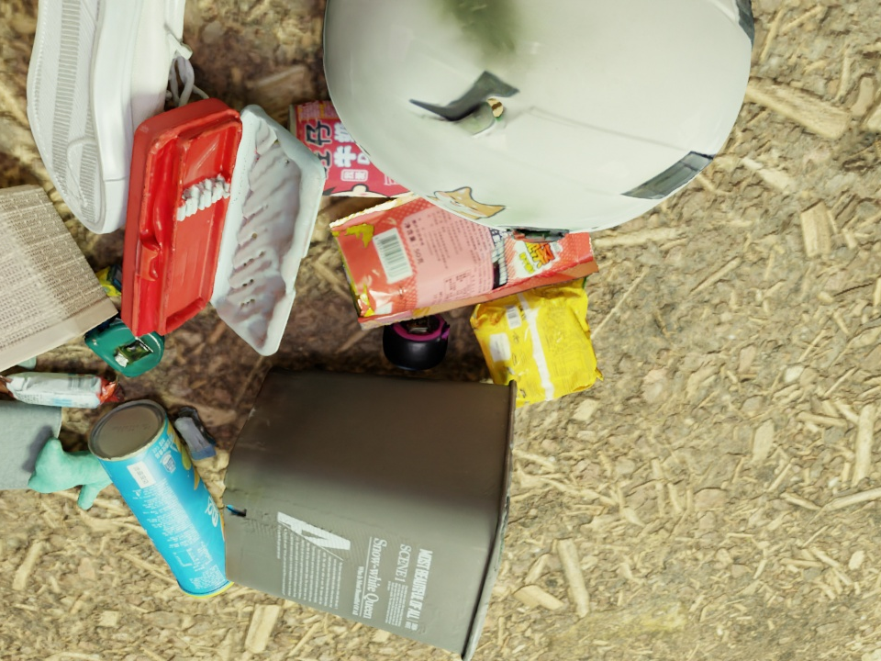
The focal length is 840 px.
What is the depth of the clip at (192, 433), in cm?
77.6
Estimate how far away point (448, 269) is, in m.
0.636
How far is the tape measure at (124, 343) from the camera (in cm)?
70.0
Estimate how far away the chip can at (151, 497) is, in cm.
78.8
